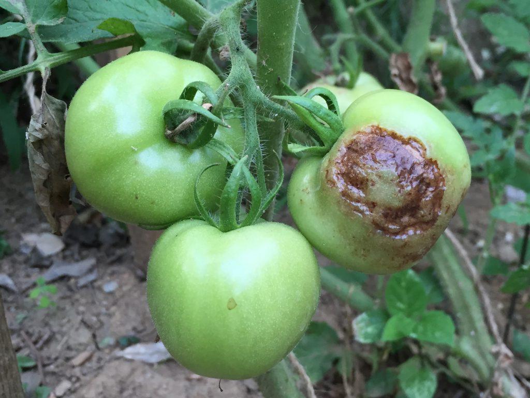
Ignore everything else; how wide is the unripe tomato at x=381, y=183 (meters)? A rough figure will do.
The unripe tomato at x=381, y=183: about 0.06 m.

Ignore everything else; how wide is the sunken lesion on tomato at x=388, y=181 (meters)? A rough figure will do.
The sunken lesion on tomato at x=388, y=181: about 0.04 m.

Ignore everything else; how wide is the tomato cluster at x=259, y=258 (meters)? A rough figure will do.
The tomato cluster at x=259, y=258: about 0.13 m.

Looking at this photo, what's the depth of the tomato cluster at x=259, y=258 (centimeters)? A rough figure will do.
Approximately 25 cm.

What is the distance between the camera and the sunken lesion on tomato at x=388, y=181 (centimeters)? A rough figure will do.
26 cm from the camera.

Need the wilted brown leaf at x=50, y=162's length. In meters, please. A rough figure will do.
Approximately 0.05 m.

